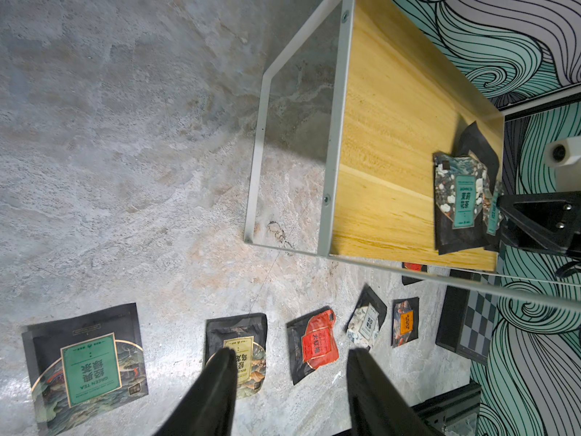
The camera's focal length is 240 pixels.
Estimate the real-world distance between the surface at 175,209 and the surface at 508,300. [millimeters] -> Approximately 843 millimeters
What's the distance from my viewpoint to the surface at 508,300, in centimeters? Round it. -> Approximately 65 centimeters
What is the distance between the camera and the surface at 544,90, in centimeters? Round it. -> Approximately 65 centimeters
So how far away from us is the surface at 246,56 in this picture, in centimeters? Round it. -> Approximately 31 centimeters
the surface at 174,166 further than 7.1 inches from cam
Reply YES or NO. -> YES
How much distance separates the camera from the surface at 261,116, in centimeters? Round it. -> Approximately 31 centimeters
